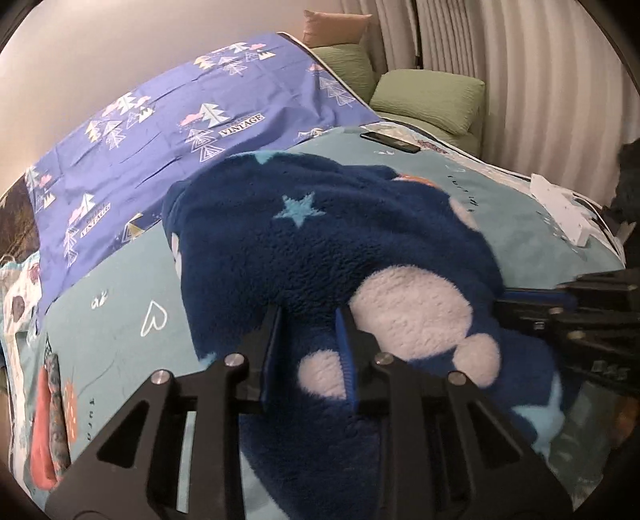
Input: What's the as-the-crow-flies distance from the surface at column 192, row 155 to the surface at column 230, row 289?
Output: 69.9 centimeters
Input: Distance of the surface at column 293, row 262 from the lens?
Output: 10.6 centimeters
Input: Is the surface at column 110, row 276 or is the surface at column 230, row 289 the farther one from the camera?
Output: the surface at column 110, row 276
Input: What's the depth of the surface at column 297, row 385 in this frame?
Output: 8.2 centimeters
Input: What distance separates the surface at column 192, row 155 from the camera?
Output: 64.5 centimeters
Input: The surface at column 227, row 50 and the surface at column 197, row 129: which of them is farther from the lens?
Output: the surface at column 227, row 50
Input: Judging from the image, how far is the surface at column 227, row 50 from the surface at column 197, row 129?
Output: 56.4 centimeters
